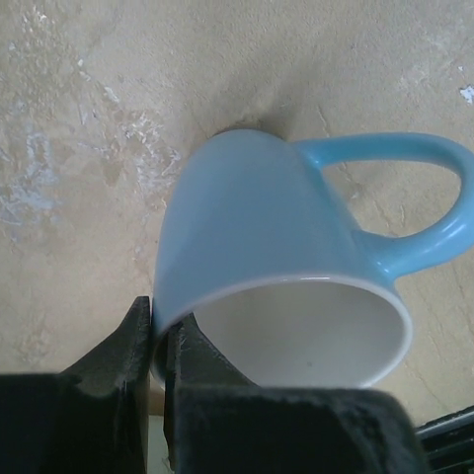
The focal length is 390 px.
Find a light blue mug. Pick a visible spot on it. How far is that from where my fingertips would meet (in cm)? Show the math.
Where the fingertips would meet: at (164, 305), depth ≈ 14.8 cm
Light blue mug: at (280, 276), depth ≈ 9.6 cm
Ahead = object depth - fingertip depth = 9.6 - 14.8 = -5.2 cm
Right of the fingertips ≈ 3.2 cm
Down from the fingertips ≈ -1.6 cm
Straight-line distance = √(ahead² + right² + down²) = √((-5.2)² + 3.2² + (-1.6)²) = 6.3 cm
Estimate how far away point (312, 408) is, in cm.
3.2
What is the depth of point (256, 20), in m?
0.161
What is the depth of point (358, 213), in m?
0.210
